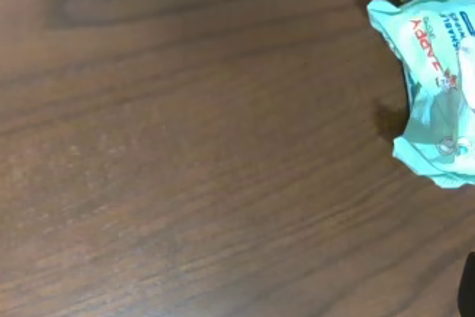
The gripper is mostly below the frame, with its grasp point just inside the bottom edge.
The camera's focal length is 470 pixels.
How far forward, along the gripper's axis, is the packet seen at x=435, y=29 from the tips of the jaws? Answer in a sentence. Looking down the gripper's axis, the fingertips are behind the packet seen at x=435, y=29 by 18.7 cm.
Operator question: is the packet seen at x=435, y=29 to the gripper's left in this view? No
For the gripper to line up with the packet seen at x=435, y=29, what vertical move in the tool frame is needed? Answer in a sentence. In gripper coordinates, the vertical delta from the gripper's pointing axis to the packet seen at x=435, y=29 is 1.8 cm up.
